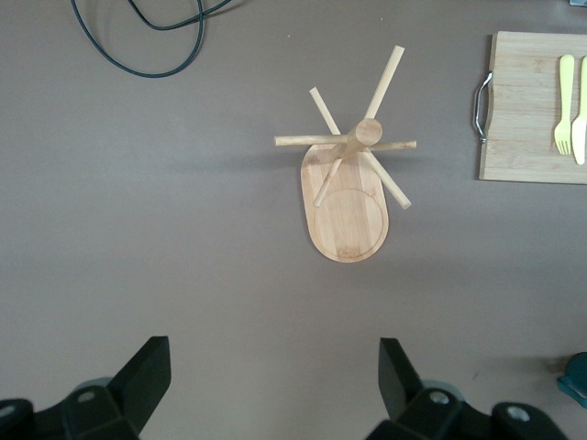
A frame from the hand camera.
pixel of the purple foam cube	Not in this picture
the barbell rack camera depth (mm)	Not found
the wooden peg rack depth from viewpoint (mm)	602
